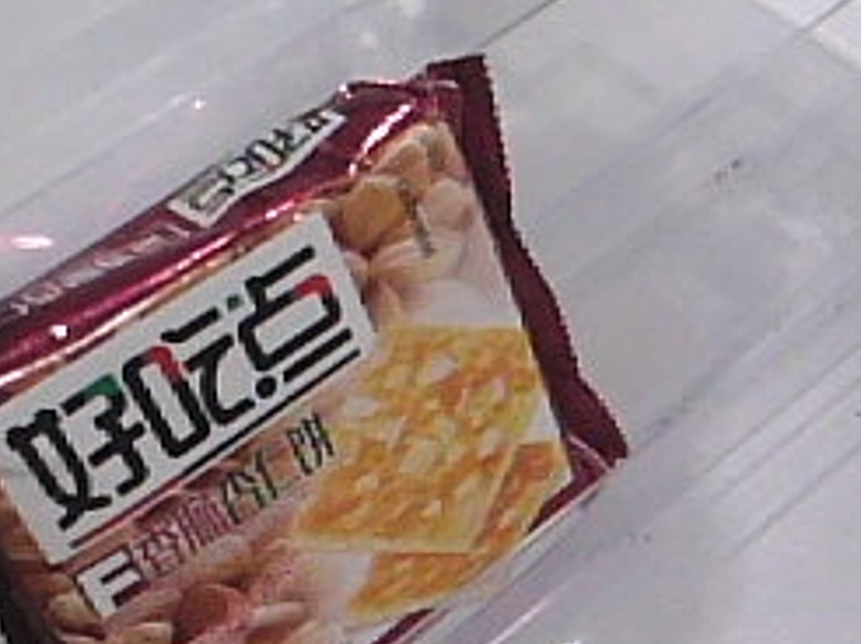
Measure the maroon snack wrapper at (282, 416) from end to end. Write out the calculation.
Physical size ≈ 13.6 cm
Opposite edges: (0, 617), (524, 244)
Apparent size = √((524 - 0)² + (617 - 244)²) = 643 px
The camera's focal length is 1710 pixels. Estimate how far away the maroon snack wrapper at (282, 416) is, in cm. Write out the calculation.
Depth = focal length × physical size / apparent size = 1710 × 13.6 / 643 = 36.2 cm
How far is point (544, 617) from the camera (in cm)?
42.6
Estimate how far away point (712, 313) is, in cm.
48.5
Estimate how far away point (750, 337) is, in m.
0.479
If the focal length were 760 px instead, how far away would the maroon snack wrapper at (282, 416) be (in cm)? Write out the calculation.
Depth = focal length × physical size / apparent size = 760 × 13.6 / 643 = 16.1 cm
